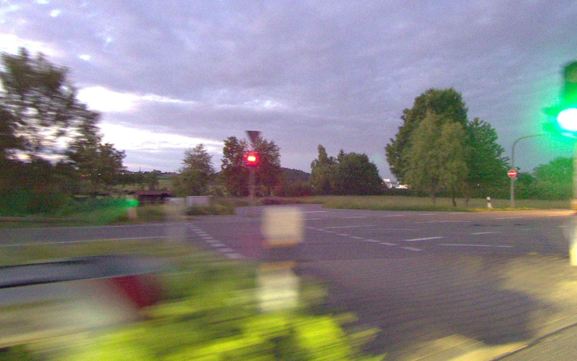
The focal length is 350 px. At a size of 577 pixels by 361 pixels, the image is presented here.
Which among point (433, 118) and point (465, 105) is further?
point (465, 105)

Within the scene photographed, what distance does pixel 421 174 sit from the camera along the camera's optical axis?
31578 millimetres

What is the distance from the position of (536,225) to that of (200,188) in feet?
135

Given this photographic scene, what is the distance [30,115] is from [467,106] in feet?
124

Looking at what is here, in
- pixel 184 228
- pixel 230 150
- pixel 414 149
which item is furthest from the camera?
pixel 230 150

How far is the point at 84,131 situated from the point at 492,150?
34.8m

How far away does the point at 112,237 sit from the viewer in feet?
30.5

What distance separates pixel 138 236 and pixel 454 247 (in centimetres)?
819

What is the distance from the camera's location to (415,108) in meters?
37.5

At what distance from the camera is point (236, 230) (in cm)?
1137

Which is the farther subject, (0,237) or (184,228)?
(184,228)

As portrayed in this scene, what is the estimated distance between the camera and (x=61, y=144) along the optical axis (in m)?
16.7

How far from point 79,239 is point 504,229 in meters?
13.6

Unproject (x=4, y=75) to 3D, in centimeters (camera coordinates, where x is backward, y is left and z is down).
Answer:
(-1337, 1135, -401)

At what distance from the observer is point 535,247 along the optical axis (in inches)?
339

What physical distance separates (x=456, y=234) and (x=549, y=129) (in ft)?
16.2

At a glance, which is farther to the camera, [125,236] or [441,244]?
[125,236]

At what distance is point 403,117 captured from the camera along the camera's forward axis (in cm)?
3998

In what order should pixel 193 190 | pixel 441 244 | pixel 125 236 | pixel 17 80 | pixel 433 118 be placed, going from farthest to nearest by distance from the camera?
1. pixel 193 190
2. pixel 433 118
3. pixel 17 80
4. pixel 125 236
5. pixel 441 244

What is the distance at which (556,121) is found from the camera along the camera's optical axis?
6.46 m

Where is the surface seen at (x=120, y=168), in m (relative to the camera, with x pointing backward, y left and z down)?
(-61.75, 30.59, -2.03)

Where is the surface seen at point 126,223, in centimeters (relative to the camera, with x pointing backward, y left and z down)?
(-1286, 610, 157)

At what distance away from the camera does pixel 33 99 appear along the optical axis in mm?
13550
